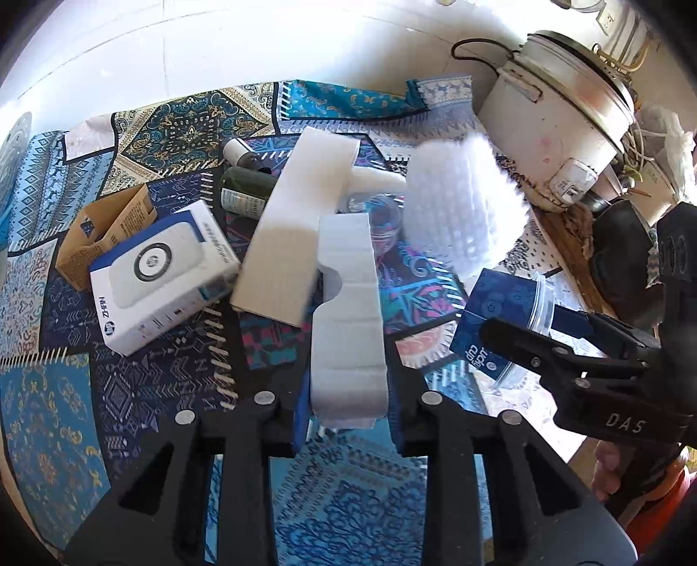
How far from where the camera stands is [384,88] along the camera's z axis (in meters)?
0.35

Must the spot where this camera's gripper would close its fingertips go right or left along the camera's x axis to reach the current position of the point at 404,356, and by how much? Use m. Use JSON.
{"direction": "right", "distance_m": 0.042}

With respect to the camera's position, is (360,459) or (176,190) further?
(176,190)

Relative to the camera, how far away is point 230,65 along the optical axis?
0.24 metres

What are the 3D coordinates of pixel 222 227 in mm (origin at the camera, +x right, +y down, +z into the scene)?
(-112, -47, 215)

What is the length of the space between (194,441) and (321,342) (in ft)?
0.20

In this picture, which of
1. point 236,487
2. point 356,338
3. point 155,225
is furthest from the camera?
point 155,225

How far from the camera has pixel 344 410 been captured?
0.09m

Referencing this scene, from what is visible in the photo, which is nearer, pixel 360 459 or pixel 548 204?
pixel 360 459

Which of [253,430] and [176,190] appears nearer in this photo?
[253,430]

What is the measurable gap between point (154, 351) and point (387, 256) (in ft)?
0.69

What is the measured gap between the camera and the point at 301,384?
87 mm

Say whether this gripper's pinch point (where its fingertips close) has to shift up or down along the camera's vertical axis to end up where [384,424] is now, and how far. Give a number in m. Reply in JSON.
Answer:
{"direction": "down", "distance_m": 0.065}

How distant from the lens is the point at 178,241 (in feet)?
0.53

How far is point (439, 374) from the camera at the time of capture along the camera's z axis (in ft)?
0.64

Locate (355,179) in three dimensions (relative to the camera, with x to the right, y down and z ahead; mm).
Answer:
(5, -84, 211)

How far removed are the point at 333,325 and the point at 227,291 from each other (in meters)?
0.11

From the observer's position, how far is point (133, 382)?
13.5cm

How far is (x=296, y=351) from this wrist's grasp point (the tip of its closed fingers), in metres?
0.06

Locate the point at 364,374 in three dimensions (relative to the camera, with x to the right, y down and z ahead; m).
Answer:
(0.006, 0.035, 0.096)

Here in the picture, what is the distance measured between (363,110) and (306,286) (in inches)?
12.24

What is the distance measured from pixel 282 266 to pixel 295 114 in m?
0.28

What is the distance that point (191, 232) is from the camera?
16.8 centimetres

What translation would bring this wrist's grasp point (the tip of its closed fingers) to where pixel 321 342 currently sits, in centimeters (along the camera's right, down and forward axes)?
(-1.1, -1.0, -2.7)

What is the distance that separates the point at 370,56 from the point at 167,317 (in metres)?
0.41

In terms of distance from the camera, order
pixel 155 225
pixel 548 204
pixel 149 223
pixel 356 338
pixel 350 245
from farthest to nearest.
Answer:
pixel 548 204, pixel 149 223, pixel 155 225, pixel 350 245, pixel 356 338

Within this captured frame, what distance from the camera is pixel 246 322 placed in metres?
0.18
